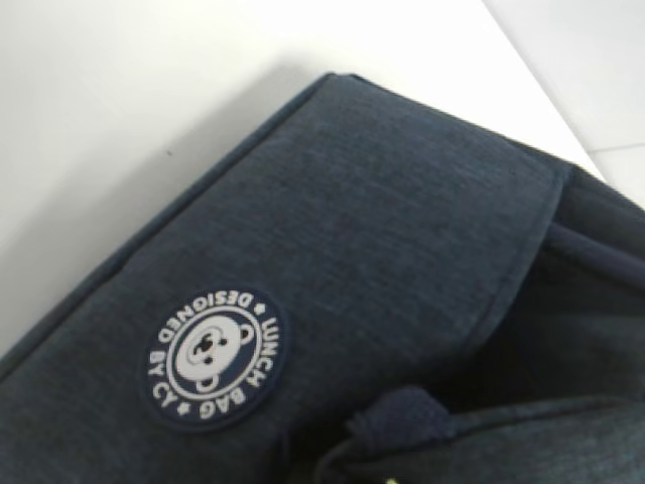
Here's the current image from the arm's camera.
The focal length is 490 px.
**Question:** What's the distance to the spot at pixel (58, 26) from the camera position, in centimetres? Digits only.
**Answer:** 25.8

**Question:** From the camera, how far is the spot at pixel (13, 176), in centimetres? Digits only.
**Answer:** 24.2

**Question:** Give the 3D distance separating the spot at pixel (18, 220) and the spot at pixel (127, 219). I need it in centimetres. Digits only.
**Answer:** 5.1

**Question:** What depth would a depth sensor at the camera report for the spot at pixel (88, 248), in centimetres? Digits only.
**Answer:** 26.1

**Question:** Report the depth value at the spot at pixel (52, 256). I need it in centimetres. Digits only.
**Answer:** 25.0

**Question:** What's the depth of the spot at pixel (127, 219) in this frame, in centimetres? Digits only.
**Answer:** 27.4

